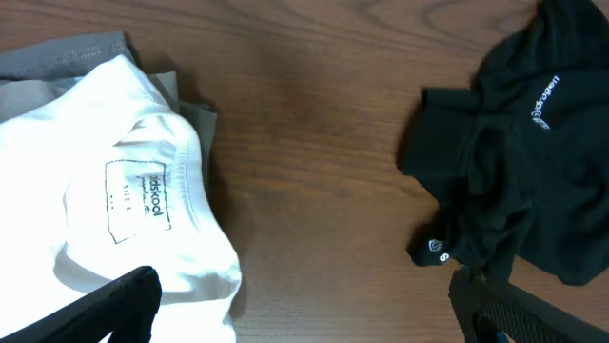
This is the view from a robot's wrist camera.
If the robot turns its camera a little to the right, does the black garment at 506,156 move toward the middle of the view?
yes
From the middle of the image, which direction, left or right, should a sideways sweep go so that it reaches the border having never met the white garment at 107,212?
right
